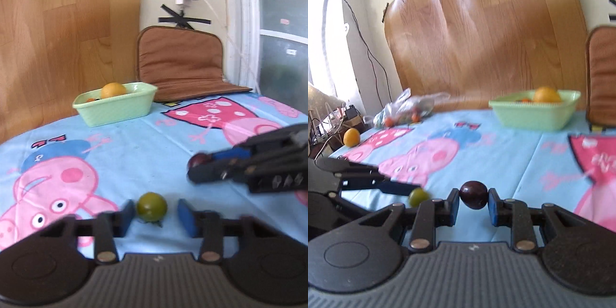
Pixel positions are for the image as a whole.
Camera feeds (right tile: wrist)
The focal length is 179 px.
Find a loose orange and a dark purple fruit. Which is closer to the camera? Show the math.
Loose orange: at (351, 137), depth ≈ 47.9 cm
Dark purple fruit: at (473, 194), depth ≈ 13.1 cm
Depths: 13.1 < 47.9
Answer: dark purple fruit
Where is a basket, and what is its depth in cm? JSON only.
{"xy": [534, 114], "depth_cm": 28.3}
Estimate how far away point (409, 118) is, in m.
0.563
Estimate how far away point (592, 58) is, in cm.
31.9
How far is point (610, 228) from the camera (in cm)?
10.5
